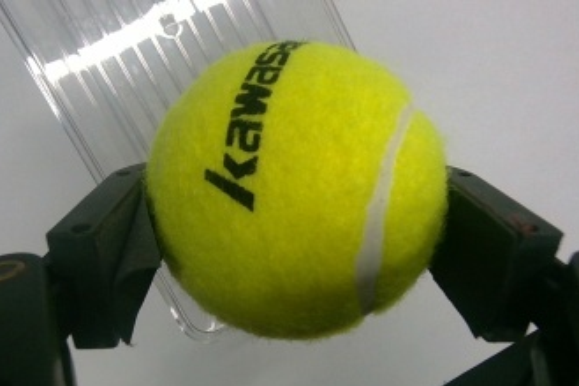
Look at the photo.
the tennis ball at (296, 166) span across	7 cm
